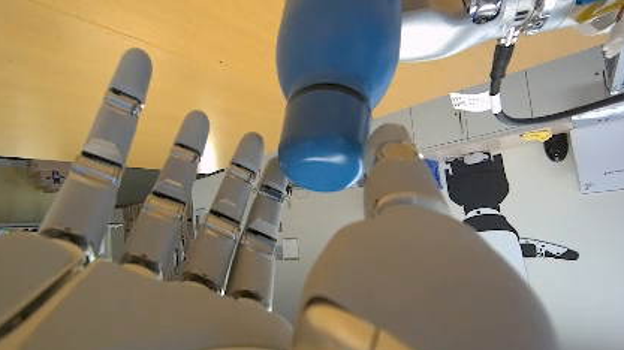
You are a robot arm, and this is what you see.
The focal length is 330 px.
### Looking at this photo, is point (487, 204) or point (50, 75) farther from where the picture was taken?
Point (487, 204) is the more distant one.

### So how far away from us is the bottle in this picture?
It's roughly 0.5 ft from the lens.

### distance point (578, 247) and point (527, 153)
~2.7 ft

